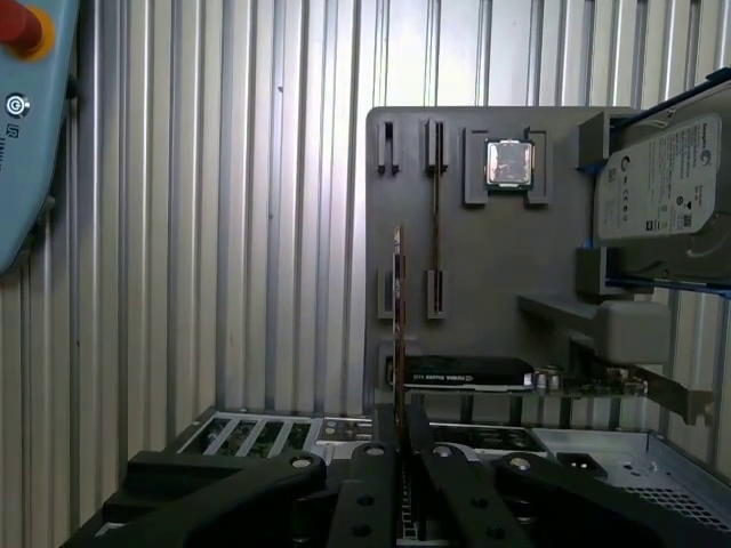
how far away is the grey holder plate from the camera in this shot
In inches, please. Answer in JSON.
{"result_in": 14}
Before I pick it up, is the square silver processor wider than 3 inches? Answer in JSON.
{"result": false}
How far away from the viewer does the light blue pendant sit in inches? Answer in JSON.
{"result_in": 12}
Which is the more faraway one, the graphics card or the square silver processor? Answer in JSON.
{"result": "square silver processor"}
